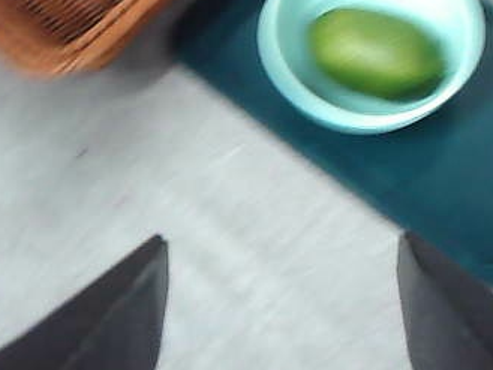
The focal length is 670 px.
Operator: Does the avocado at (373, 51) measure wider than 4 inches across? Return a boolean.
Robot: False
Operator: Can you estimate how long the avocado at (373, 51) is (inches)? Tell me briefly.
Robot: Roughly 3.2 inches.
